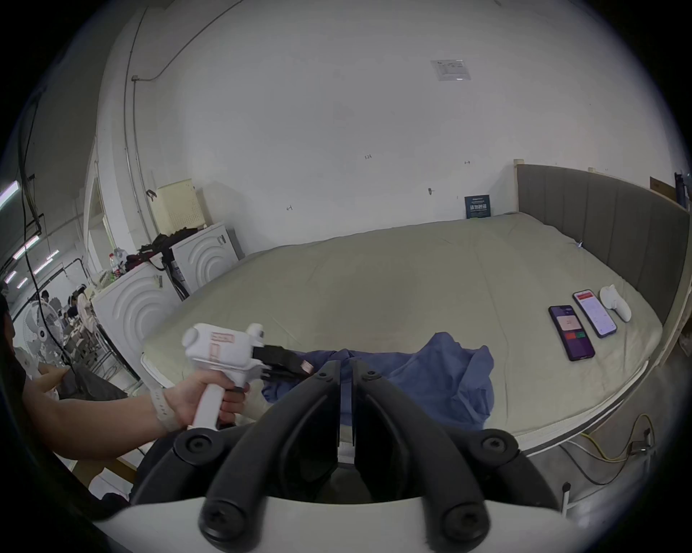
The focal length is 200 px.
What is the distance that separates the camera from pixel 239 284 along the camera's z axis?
971mm

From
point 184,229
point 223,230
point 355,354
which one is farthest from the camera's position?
point 223,230

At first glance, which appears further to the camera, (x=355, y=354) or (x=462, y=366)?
(x=355, y=354)

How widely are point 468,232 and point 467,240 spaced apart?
0.12 metres

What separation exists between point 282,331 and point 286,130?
1.32 metres

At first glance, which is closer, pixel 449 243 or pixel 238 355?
pixel 238 355

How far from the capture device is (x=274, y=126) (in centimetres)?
113.5

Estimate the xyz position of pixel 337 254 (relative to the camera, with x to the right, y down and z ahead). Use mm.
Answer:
(-45, -112, 1014)

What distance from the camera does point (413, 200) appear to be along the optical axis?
119.9 centimetres

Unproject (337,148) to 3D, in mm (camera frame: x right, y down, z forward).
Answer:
(-56, -820, 1146)

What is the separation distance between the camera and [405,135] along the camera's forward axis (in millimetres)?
1014

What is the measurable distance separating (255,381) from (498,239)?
979mm

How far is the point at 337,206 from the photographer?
133.6 centimetres

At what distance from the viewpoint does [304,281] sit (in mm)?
809

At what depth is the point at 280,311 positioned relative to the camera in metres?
0.65

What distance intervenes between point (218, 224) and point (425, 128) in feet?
5.46

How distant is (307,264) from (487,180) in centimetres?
121.4

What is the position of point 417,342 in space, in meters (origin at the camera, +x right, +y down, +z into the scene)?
(0.151, 0.140, 0.406)

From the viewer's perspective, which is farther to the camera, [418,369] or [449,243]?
[449,243]

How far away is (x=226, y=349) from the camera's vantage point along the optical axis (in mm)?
272

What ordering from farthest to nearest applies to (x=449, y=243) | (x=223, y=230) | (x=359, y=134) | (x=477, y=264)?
(x=223, y=230), (x=359, y=134), (x=449, y=243), (x=477, y=264)

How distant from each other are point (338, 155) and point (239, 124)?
875mm

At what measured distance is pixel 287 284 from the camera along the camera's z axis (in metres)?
0.83
